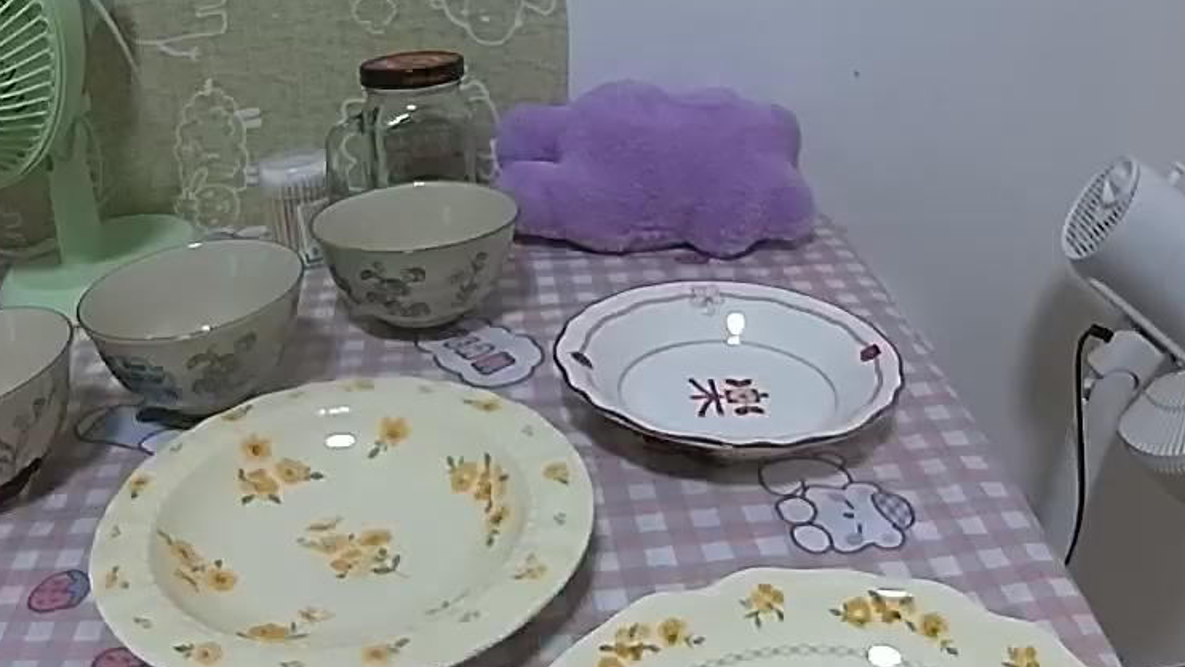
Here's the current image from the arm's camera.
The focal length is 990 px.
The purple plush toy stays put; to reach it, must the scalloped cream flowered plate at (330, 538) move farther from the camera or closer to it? farther
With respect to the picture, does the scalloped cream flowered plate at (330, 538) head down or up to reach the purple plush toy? up
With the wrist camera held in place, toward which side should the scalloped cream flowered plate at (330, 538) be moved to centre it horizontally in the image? right
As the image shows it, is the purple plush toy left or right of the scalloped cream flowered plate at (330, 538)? right
